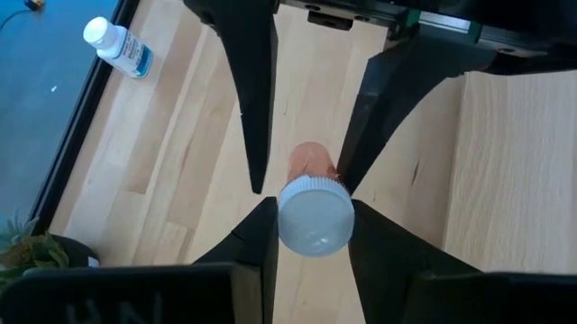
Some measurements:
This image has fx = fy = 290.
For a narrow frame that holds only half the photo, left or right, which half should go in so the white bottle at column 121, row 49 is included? left
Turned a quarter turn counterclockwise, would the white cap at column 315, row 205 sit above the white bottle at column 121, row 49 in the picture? yes
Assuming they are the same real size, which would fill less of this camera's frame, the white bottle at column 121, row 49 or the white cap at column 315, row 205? the white bottle
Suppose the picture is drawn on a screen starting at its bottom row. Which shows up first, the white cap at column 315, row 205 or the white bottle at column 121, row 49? the white cap
